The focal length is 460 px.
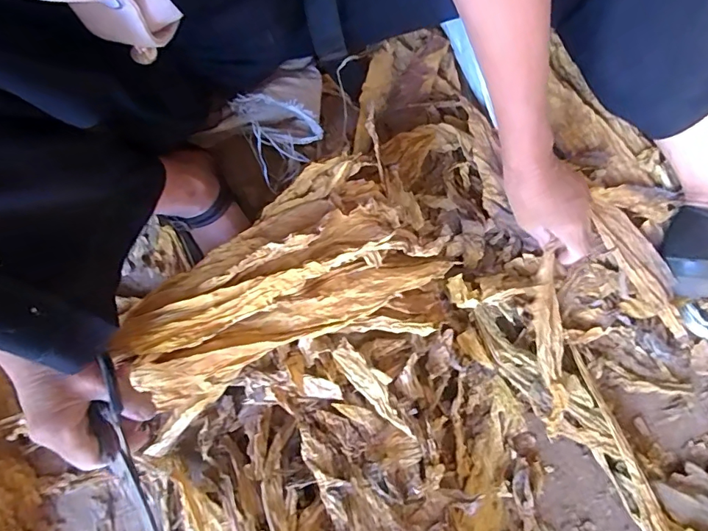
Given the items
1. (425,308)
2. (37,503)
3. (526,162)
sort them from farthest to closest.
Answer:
(37,503)
(425,308)
(526,162)

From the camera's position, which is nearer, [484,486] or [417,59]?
[484,486]

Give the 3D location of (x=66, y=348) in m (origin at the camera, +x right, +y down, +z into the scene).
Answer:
(-0.172, 0.050, 0.280)

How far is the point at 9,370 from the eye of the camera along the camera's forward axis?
1.182 ft

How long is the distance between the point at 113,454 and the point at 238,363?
12.4 cm

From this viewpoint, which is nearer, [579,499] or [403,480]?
[403,480]

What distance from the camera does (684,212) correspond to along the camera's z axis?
497 mm

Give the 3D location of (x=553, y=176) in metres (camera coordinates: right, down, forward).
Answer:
(0.190, -0.084, 0.425)

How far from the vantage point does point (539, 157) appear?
40.7 cm

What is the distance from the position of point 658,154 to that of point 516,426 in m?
0.349

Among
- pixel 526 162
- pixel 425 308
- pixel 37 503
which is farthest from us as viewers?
pixel 37 503

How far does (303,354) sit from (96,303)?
0.637ft

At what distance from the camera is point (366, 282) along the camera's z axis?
42.4 centimetres

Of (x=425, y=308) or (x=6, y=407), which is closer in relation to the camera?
(x=425, y=308)

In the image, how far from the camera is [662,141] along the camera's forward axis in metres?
0.488

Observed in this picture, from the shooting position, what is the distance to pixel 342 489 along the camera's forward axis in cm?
43.2

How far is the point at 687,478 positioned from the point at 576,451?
11.5 cm

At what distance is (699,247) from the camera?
1.561 feet

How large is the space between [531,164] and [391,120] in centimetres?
20.3

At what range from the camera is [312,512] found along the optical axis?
43.1cm

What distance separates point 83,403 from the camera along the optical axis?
358 mm

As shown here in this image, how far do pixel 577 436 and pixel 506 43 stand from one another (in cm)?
41.3

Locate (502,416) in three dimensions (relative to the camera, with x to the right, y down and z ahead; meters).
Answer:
(0.167, 0.169, 0.507)
